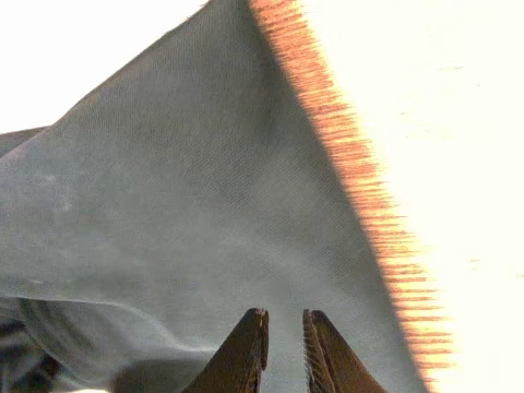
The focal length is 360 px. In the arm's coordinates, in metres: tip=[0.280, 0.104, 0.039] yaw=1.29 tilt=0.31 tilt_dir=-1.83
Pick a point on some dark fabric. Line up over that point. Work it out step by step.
Dark fabric: at (161, 218)
Where the gripper would land: (326, 230)
Offset right in the image ~ -0.074 m
Offset up in the image ~ -0.006 m, ignoring height (the point only appears above the landing spot because of the viewpoint)
Image right, in the arm's axes = (cos(yaw), sin(yaw)) = (cos(1.29), sin(1.29)) = (0.277, 0.961)
Image up, in the arm's axes = (-sin(yaw), cos(yaw)) = (-0.961, 0.277)
Move = offset right * image right + offset up * image up = -0.074 * (0.277, 0.961) + (-0.006) * (-0.961, 0.277) = (-0.015, -0.073) m
New position = tip + move = (0.280, 0.104) + (-0.015, -0.073) = (0.265, 0.031) m
Distance to move = sqrt((-0.015)**2 + (-0.073)**2) = 0.075 m
Lined up to begin with (within 0.02 m)? 0.075 >= 0.02, so no
